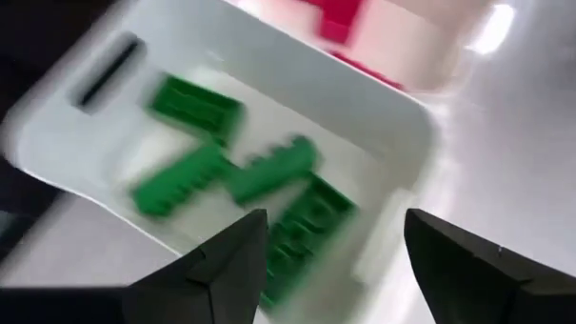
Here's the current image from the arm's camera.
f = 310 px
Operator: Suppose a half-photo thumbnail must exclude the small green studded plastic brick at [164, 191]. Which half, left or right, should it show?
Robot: right
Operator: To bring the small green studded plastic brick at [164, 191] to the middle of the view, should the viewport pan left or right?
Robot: left
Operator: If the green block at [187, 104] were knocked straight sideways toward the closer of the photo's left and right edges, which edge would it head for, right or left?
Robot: left
